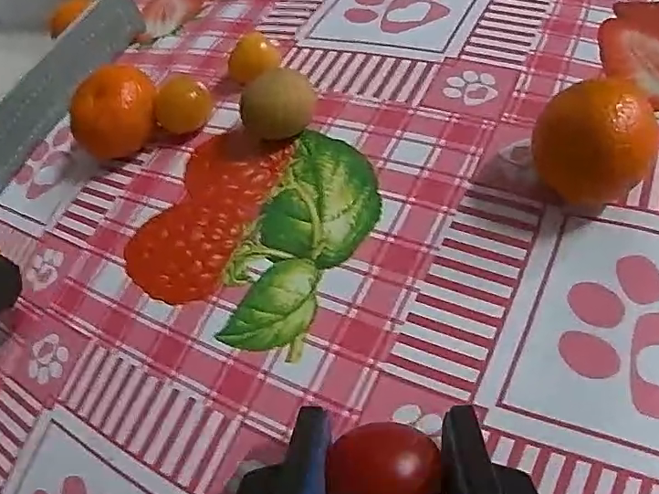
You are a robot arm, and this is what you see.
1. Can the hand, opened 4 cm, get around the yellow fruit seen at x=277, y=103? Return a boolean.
True
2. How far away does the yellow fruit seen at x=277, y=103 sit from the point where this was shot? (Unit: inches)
7.2 in
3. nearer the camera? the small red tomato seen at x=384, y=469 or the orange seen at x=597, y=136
The small red tomato
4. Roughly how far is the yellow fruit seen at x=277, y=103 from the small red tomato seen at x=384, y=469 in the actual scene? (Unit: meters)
0.129 m
